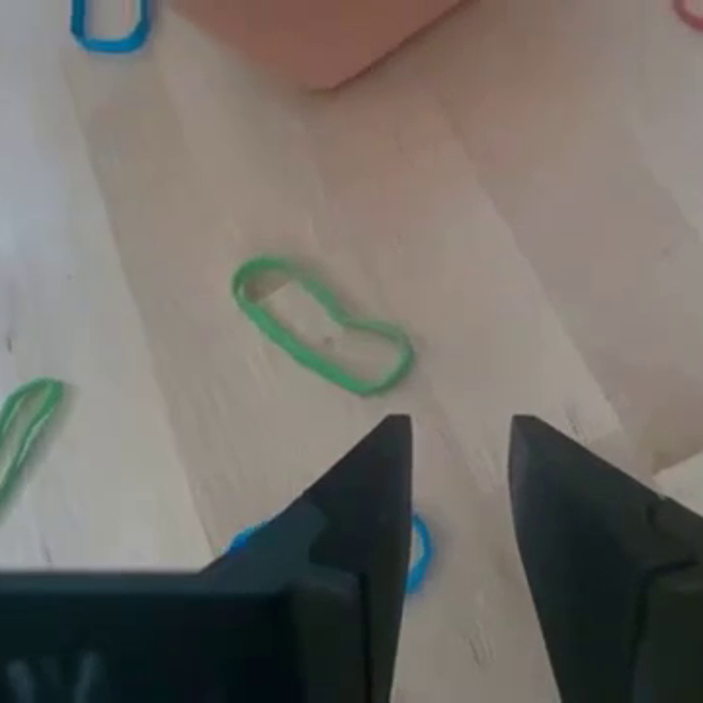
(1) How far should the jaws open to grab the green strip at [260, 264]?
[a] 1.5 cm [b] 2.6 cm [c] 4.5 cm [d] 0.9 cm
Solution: [b]
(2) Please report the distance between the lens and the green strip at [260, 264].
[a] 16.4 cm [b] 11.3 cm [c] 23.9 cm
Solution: [c]
